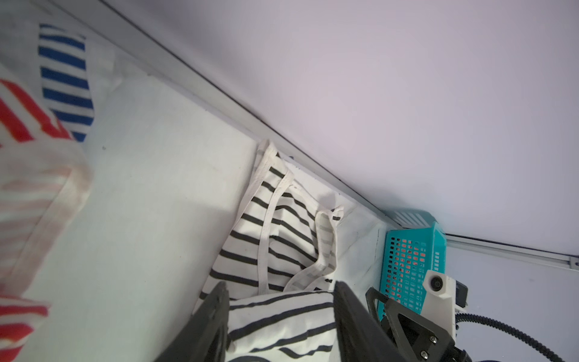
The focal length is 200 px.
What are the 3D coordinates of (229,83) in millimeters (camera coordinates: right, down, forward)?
(-47, -75, 171)

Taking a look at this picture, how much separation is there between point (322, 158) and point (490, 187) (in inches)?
7.78

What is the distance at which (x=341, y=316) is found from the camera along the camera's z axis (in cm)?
7.7

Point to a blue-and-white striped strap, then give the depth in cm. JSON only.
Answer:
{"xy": [64, 79], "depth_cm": 10.8}

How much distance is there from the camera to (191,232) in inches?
6.72

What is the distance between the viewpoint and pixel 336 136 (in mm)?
211

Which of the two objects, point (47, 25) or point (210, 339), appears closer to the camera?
point (210, 339)

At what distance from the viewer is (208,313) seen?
0.073 meters

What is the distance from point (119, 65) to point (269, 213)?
17.3 centimetres

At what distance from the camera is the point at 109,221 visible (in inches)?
5.21

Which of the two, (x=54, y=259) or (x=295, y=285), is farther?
(x=295, y=285)

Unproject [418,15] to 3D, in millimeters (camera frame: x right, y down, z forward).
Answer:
(58, -67, 89)

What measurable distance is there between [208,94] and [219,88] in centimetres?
1.1

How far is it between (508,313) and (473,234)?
0.212 metres

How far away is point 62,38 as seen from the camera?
11.1 centimetres

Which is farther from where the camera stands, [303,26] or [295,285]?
[295,285]

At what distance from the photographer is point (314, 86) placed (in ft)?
0.488

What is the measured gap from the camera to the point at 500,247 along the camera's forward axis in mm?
567
